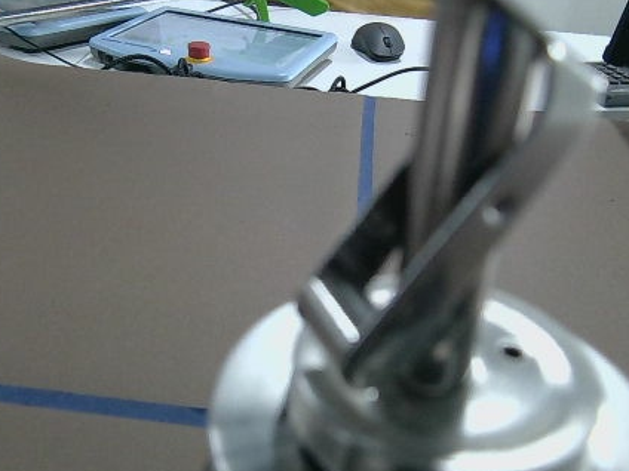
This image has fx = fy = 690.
Depth to the spot at pixel <414, 285>, please. Answer in mm. A rough figure will do. Format: JSON -> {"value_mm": 137}
How far back from the lens is the spot at pixel <592, 255> (mm)? A rough figure will do. Format: JSON -> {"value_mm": 429}
The spot at pixel <373, 376> and the spot at pixel <604, 255>: which is further from the camera? Format: JSON -> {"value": "spot at pixel <604, 255>"}
Is distance camera to the spot at pixel <123, 242> smaller than 290 mm? Format: JSON -> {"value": false}
depth from camera for the spot at pixel <89, 467>
Answer in mm. A rough figure will do. Format: JSON -> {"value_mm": 262}
Tell me the distance from the viewpoint to the spot at pixel <502, 104>. Answer in mm. A rough figure will do. Format: JSON -> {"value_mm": 126}
